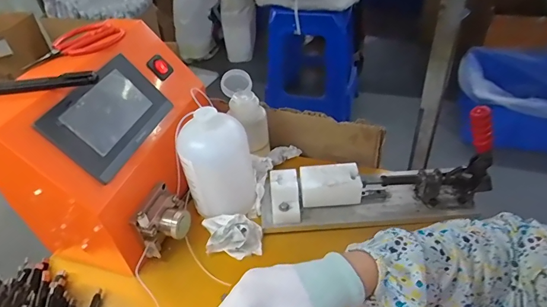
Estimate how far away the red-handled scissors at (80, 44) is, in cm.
43.9
